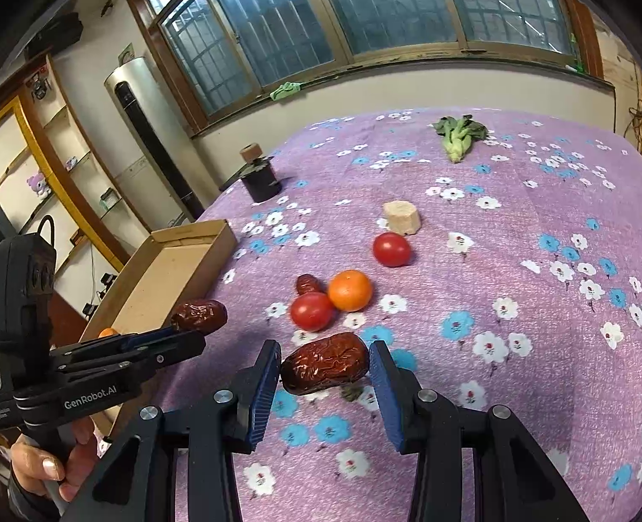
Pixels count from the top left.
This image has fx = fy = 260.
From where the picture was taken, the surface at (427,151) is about 35.5 cm away.
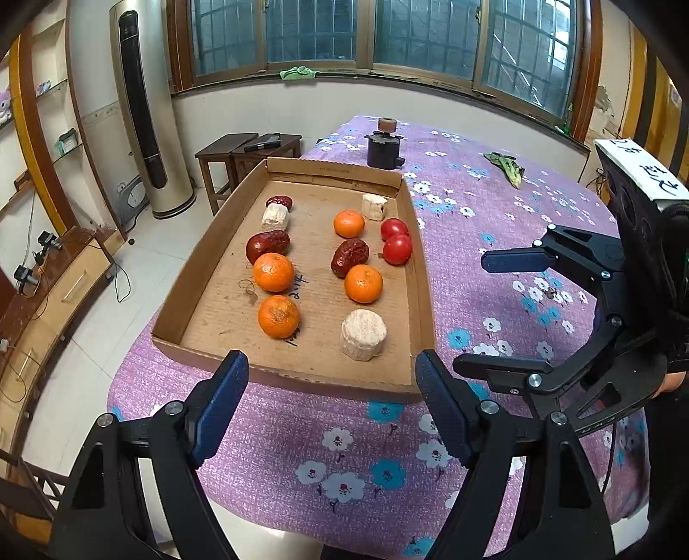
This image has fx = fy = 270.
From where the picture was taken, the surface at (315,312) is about 22.5 cm away.
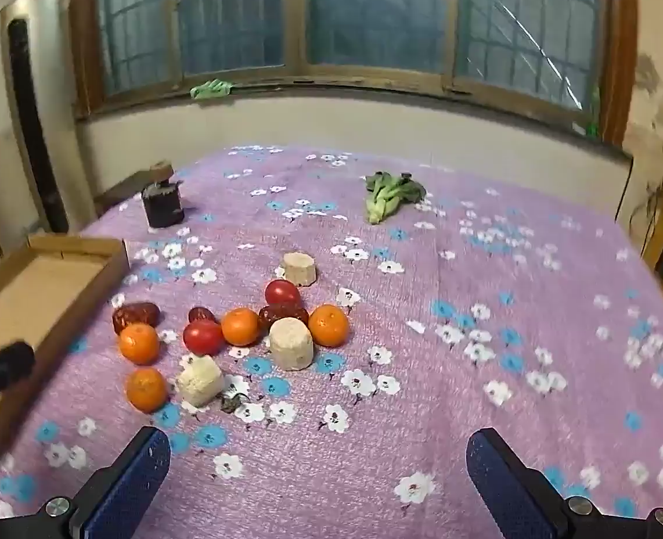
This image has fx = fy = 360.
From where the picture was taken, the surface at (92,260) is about 40.1 cm away.
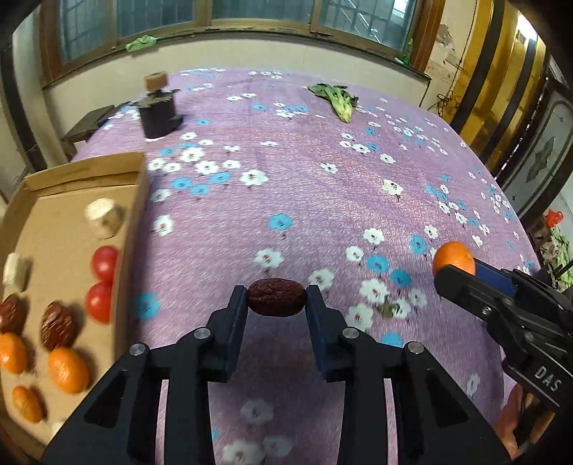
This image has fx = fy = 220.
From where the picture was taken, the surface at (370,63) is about 88.7 cm away.
